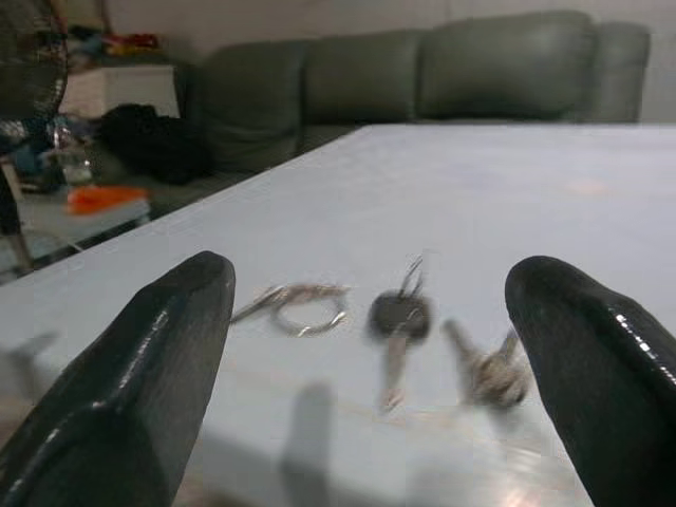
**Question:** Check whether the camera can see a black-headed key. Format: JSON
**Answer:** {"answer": true}

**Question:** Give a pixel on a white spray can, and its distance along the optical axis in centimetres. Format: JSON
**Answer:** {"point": null, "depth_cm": null}

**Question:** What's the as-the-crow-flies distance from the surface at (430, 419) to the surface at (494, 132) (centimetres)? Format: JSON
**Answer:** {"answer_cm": 65.1}

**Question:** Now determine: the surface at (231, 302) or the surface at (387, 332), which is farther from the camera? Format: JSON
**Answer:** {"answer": "surface at (387, 332)"}

